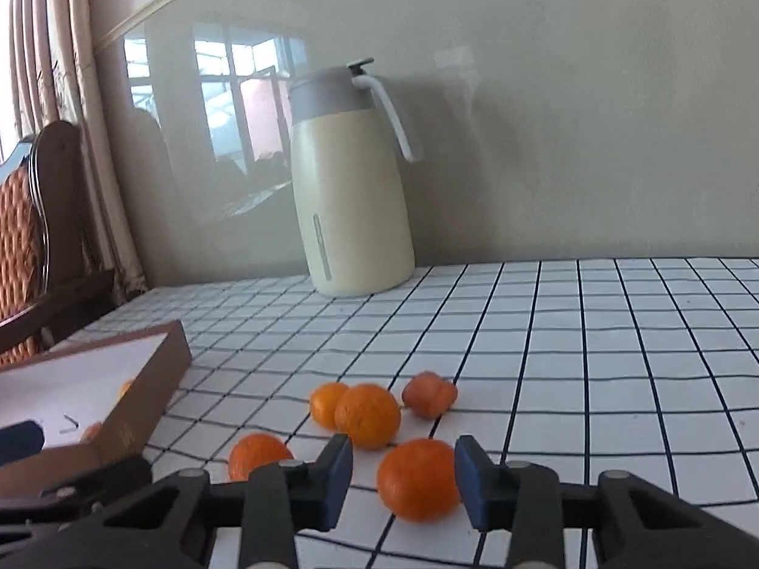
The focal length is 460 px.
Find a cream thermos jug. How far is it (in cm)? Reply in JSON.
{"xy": [352, 185], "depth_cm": 48.5}
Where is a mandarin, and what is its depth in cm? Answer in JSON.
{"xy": [419, 479], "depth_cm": 20.0}
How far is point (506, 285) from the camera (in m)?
0.493
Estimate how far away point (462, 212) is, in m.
0.587
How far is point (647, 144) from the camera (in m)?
0.469
